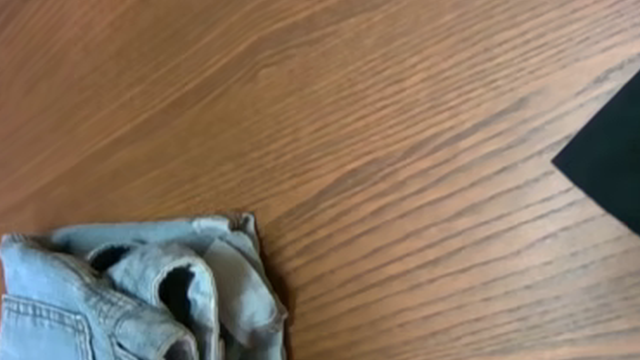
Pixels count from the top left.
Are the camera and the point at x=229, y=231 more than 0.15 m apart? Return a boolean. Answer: True
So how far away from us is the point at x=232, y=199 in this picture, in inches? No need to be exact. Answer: It's roughly 15 in from the lens.
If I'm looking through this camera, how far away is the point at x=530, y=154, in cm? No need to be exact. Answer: About 27 cm from the camera.
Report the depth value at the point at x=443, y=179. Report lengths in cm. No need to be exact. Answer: It's 30 cm away.
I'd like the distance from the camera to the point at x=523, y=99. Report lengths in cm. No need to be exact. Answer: 27 cm or so.
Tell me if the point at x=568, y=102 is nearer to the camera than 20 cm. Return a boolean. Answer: False
